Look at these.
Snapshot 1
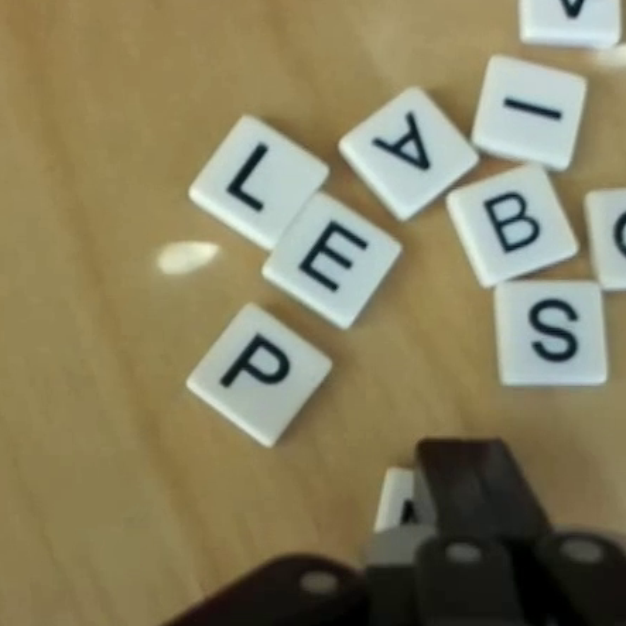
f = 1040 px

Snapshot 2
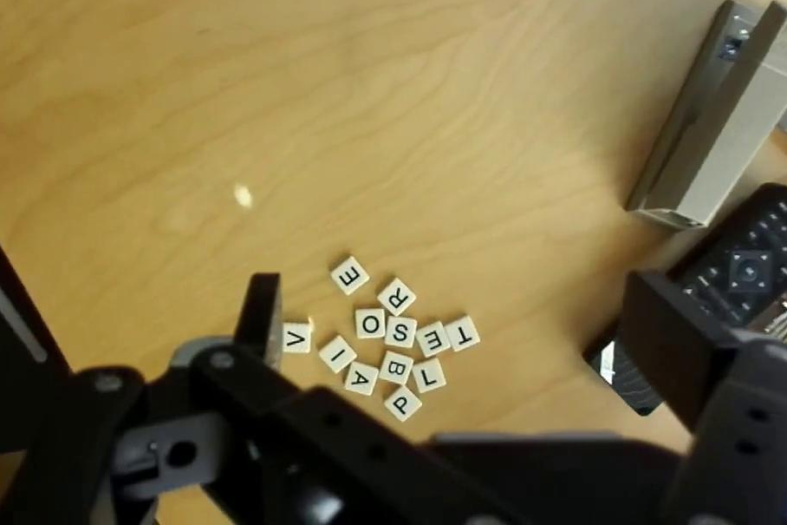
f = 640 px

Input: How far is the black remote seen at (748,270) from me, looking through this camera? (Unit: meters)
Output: 0.384m
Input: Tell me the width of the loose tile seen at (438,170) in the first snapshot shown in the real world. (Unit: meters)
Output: 0.020m
